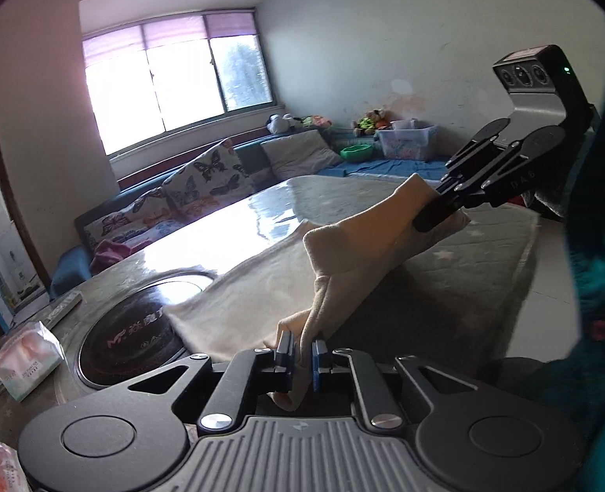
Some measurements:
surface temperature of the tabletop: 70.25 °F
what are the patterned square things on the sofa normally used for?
leaning on or decoration
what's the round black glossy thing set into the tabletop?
It looks like a built-in cooktop.
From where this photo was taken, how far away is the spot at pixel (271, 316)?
0.3 meters
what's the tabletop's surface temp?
The tabletop's surface temperature is 70.25 °F.
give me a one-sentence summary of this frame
Two grippers are holding a piece of cream fabric over a table in a living room, with a sofa, a window and some toys in the background.
